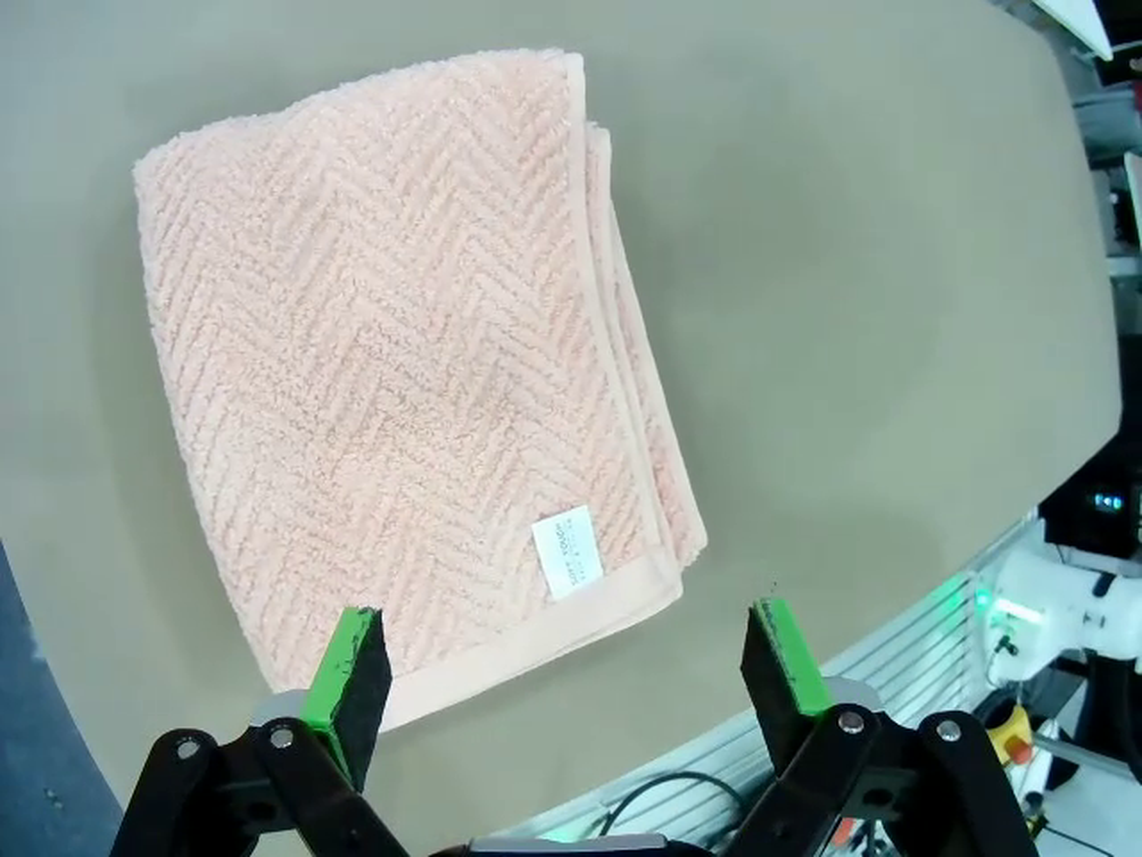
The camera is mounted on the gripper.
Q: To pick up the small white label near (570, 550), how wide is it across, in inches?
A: Approximately 1.0 inches.
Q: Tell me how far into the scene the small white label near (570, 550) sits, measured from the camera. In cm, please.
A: The depth is 27.5 centimeters.
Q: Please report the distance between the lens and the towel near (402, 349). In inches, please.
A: It's roughly 9.4 inches from the lens.
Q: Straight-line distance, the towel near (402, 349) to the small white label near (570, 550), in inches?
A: ~4.3 inches
